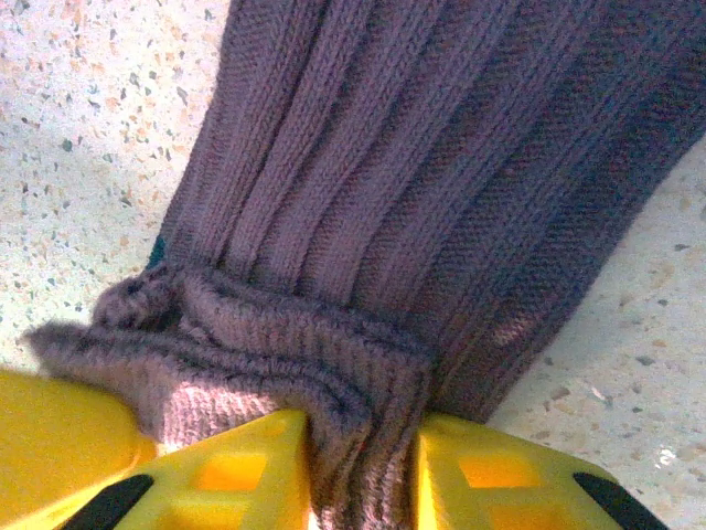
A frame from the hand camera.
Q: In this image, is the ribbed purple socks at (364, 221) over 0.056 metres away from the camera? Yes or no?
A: Yes.
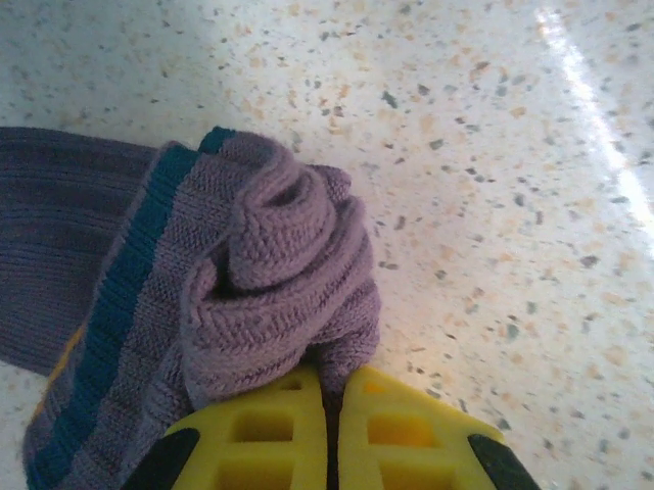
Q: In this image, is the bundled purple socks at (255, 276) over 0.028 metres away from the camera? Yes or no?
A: Yes.
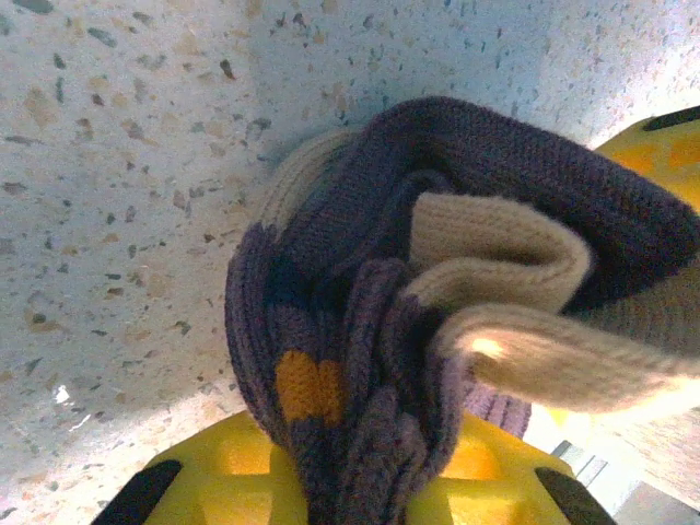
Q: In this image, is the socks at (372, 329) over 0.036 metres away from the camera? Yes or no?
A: Yes.
